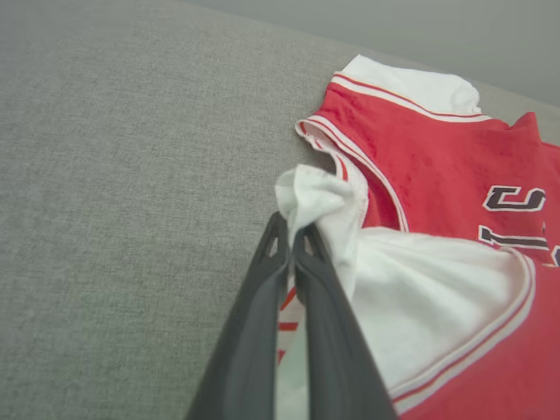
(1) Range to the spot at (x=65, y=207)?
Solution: Approximately 0.146 m.
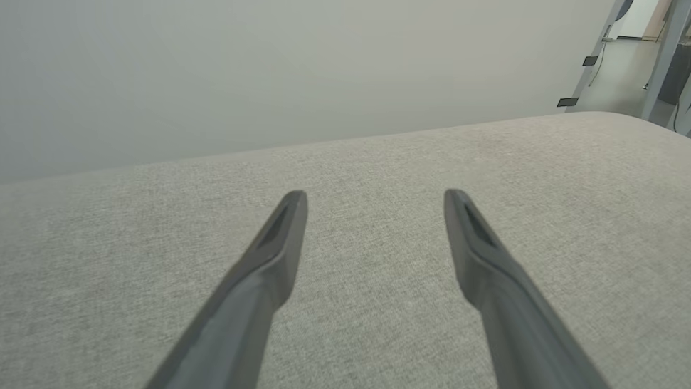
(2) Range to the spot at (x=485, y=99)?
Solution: Approximately 0.649 m.
